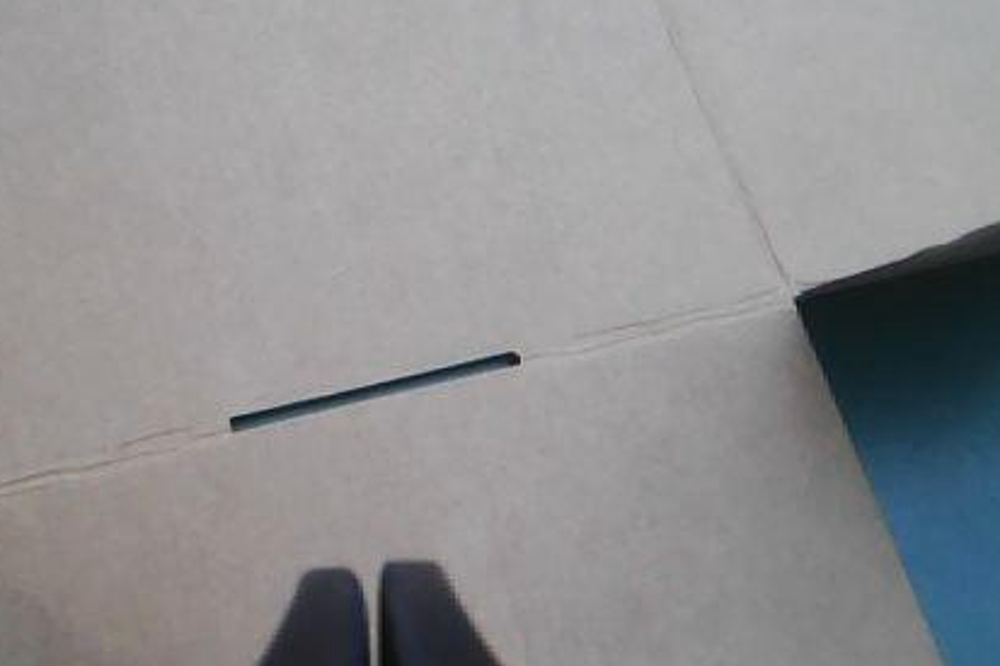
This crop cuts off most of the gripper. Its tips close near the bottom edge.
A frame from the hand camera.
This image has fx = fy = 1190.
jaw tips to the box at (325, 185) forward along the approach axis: 14.2 centimetres.
